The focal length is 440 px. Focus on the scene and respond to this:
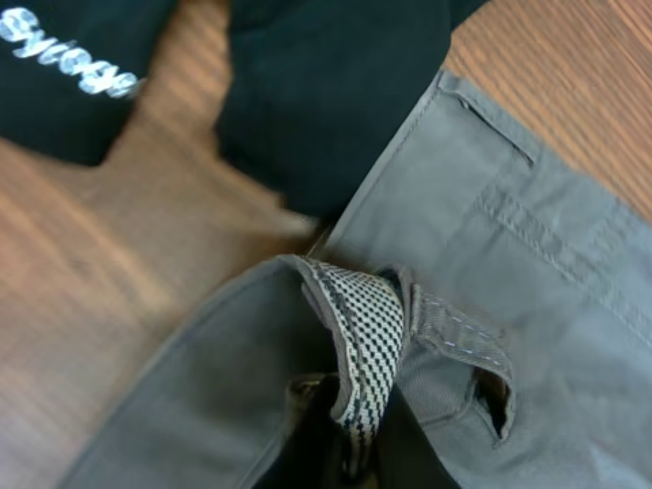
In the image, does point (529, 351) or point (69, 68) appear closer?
point (69, 68)

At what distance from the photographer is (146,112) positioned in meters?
0.17

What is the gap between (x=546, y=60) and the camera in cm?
18.1

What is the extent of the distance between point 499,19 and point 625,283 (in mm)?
125

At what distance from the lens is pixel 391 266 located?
0.544 feet

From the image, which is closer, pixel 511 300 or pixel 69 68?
pixel 69 68

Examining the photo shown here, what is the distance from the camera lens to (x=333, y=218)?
16.8cm

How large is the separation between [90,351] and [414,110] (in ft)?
0.48

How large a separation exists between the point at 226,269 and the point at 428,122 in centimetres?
9.4

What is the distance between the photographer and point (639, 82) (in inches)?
7.31

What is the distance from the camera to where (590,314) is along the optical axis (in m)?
0.18

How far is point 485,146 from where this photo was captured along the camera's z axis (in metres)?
0.17

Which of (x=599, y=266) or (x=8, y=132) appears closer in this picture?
(x=8, y=132)

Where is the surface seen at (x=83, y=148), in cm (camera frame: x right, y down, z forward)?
(-8.0, -3.2, 15.2)

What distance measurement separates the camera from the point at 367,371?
0.08m

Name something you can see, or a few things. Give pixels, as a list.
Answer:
- waistband (363, 338)

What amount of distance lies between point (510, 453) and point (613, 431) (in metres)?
0.05

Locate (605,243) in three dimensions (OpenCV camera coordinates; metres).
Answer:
(0.119, 0.000, 0.179)
